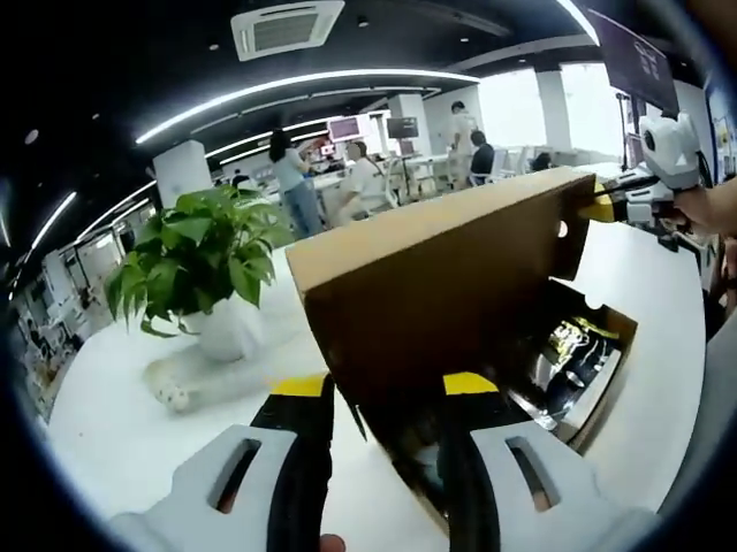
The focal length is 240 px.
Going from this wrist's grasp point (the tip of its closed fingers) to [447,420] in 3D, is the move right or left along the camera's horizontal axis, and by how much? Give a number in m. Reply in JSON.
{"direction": "right", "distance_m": 0.024}

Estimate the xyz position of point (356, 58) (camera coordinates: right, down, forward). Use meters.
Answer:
(-0.399, -3.770, 3.201)

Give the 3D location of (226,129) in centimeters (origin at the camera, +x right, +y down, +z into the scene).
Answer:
(-345.5, -311.3, 409.4)

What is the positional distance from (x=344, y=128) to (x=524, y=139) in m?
3.873

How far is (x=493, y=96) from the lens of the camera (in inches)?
164.73

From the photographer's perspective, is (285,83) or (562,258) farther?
(285,83)

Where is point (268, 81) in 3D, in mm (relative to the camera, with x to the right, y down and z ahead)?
(-1778, -3010, 2805)

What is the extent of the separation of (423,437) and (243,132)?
667.3cm

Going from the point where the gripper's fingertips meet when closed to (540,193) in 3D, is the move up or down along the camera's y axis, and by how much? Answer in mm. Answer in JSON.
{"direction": "up", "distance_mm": 96}

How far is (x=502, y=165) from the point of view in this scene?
2.466 m

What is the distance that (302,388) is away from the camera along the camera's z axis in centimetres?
8.9

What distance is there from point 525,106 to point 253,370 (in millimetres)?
5964

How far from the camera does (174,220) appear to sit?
0.232 metres

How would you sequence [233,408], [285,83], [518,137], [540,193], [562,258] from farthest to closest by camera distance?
[518,137] → [285,83] → [233,408] → [562,258] → [540,193]

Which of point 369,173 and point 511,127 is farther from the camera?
point 511,127

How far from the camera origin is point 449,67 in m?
3.923

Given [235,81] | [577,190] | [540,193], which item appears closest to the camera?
[540,193]

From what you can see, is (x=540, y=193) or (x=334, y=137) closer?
(x=540, y=193)

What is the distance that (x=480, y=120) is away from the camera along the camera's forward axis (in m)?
4.768

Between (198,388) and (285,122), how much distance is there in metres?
6.675

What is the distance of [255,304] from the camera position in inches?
11.13

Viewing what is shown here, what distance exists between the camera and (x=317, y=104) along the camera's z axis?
4.870 m

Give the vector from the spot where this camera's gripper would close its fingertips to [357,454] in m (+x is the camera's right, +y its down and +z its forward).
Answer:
(-0.021, 0.159, 0.087)

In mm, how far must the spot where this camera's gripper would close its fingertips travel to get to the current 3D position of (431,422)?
118

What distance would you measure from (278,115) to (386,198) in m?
4.326

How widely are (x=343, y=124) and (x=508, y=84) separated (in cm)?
404.4

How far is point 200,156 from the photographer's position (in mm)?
3846
